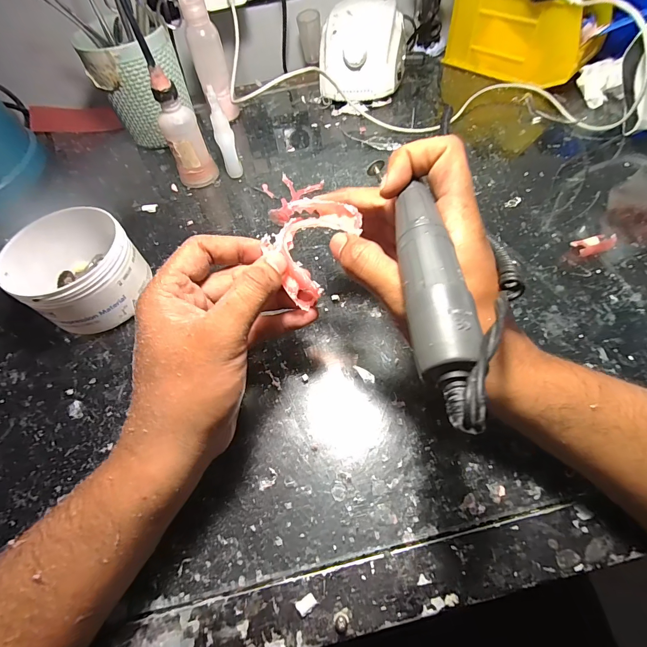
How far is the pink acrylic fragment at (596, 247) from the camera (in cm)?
29.9
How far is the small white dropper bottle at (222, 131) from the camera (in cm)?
36.4
